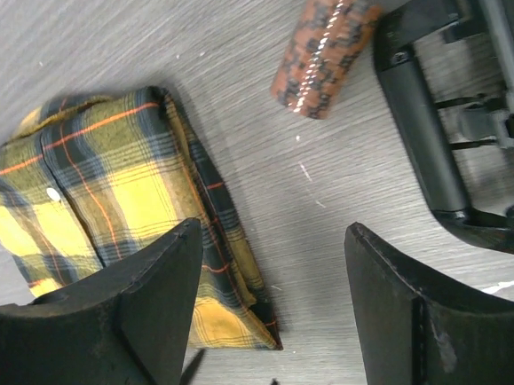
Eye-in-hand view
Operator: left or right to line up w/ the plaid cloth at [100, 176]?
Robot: For alignment with the plaid cloth, the direction of travel is left.
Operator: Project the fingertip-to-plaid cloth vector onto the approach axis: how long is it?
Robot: The axial distance from the jaws to the plaid cloth is 115 mm.
